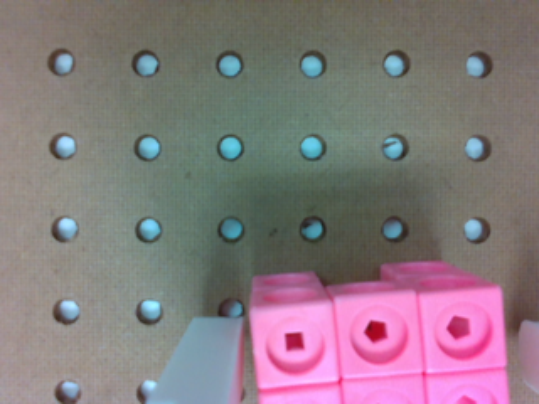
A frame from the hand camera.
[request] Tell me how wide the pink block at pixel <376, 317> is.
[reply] 0.019 m
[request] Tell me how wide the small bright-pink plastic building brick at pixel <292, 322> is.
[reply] 0.019 m
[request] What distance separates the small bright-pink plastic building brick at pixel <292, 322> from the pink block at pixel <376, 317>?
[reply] 0.020 m
